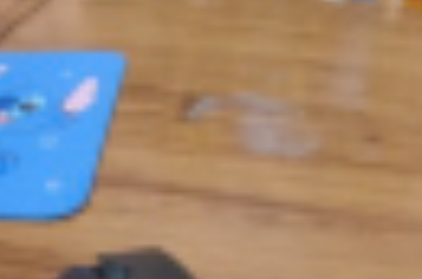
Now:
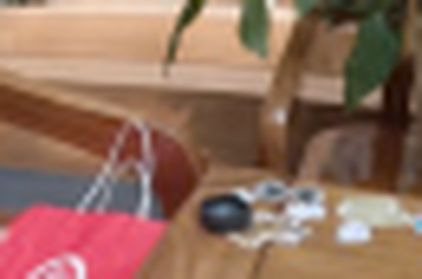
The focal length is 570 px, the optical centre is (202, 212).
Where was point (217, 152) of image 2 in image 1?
hidden
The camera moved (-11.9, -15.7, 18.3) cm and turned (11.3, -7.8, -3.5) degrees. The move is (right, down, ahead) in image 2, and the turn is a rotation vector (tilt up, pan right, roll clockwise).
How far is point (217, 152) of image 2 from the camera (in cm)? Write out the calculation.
Match in image 1: hidden, so can't triangulate
Depth: about 165.4 cm
